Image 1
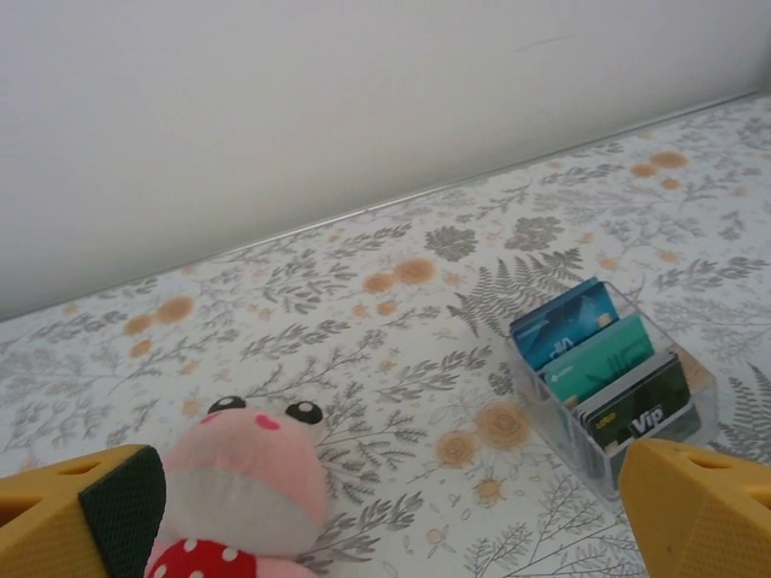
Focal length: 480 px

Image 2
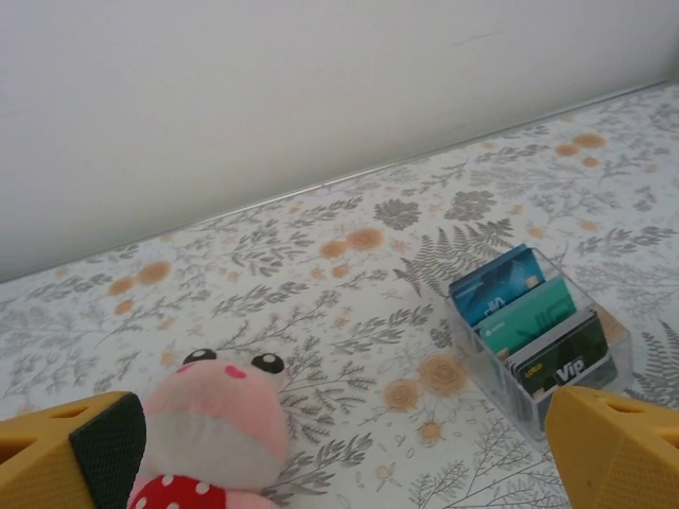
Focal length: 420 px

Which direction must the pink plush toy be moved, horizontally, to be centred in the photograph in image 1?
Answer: Right
